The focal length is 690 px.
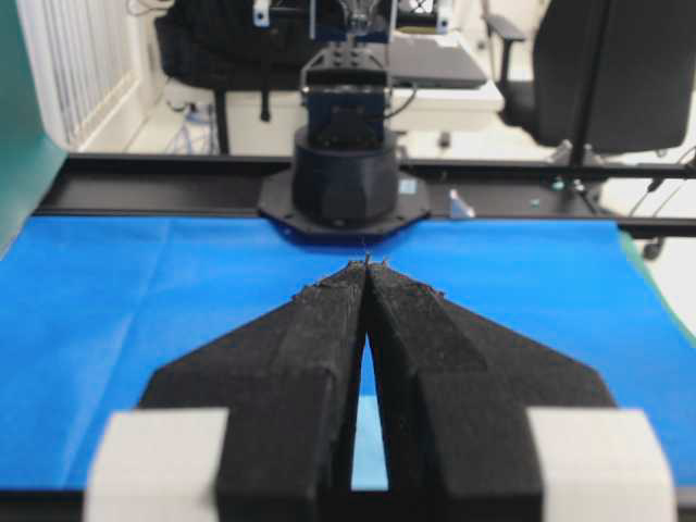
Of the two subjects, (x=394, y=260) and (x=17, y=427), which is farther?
(x=394, y=260)

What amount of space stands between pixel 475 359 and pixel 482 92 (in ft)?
4.754

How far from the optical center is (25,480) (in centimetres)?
49.1

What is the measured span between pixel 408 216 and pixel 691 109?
4.715 ft

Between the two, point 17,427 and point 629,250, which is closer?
point 17,427

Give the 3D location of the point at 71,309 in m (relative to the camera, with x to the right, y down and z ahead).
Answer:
(-0.257, 0.051, 0.673)

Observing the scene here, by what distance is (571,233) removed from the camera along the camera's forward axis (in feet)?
2.666

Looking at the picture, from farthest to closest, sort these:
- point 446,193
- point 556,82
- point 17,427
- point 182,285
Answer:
point 556,82
point 446,193
point 182,285
point 17,427

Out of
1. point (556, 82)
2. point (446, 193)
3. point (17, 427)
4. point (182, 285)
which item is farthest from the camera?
point (556, 82)

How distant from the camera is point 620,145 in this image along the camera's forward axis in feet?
6.191

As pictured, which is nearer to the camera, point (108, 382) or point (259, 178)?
point (108, 382)

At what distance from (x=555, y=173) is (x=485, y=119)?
21.20 inches

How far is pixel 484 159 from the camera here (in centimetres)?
95.9

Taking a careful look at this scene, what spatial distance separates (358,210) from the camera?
775 millimetres

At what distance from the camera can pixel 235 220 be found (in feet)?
2.734

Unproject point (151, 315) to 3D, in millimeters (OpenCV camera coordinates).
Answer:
(-177, 57, 666)

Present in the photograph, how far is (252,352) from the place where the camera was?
8.9 centimetres

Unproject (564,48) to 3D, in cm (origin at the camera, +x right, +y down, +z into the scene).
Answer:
(57.8, -52.5, 173.8)

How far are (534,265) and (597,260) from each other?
0.244 feet

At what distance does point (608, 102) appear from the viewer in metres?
1.822

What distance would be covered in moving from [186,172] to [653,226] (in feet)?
1.973

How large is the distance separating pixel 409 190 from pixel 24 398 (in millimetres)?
502

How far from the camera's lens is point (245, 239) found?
0.794 meters
